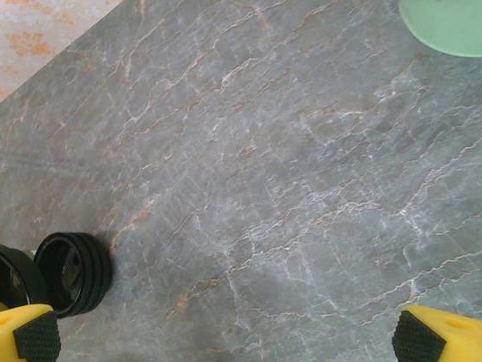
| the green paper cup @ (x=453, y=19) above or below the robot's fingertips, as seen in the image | above |
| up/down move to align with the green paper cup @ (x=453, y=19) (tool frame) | 7.8 centimeters up |
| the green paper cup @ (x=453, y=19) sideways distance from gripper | 13.7 centimeters right |
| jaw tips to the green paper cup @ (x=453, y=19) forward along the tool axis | 15.9 centimeters |
